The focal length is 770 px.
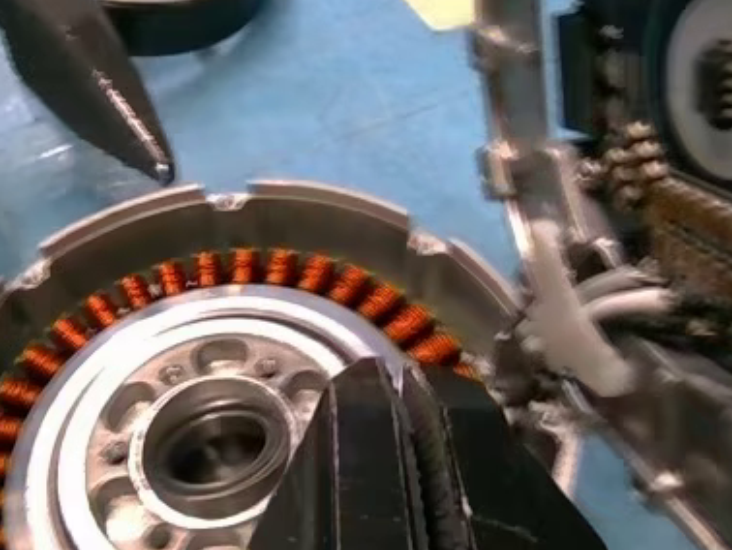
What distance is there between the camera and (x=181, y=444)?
0.365 feet

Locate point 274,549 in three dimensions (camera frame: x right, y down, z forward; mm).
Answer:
(-8, 24, 64)

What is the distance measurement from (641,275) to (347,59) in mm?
160

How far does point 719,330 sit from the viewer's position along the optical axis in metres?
0.078

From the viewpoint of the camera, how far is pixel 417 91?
0.219m

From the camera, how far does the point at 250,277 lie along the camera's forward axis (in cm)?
13.1

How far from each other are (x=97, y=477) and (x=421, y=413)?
0.163 feet

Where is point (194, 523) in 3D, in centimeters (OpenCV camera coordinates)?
(-2.3, 3.4, 10.1)

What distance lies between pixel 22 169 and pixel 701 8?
6.57 inches

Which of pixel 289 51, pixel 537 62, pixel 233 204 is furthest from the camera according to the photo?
pixel 289 51

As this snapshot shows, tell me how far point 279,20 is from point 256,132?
0.178ft

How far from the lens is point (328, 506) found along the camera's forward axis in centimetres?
6.6

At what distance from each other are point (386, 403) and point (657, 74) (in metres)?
0.044

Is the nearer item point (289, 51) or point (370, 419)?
point (370, 419)

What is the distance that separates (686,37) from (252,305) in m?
0.073

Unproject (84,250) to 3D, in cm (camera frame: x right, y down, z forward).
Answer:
(-4.9, -0.4, 12.9)

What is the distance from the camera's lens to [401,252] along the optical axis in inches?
5.16

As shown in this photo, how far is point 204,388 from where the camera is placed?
0.112 m

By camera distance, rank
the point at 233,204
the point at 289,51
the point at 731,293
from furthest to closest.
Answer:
the point at 289,51 → the point at 233,204 → the point at 731,293

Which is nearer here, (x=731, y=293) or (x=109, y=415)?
(x=731, y=293)

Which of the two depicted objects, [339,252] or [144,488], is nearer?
[144,488]

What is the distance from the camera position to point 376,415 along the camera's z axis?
0.263 ft

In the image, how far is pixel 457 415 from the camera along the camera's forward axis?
81 millimetres
